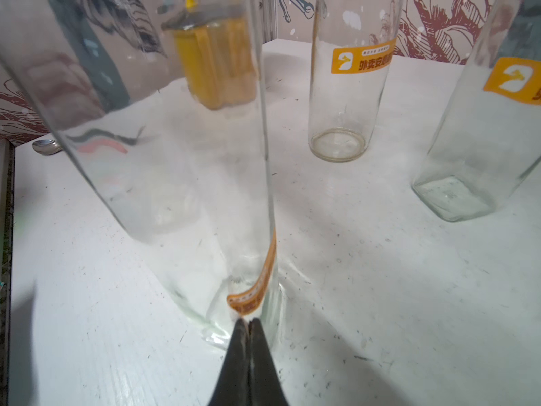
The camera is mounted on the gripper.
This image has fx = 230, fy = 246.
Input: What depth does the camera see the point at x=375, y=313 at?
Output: Estimated at 176 millimeters.
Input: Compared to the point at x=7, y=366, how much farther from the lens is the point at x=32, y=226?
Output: Approximately 96 millimeters.
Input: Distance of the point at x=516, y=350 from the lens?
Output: Around 160 millimeters.
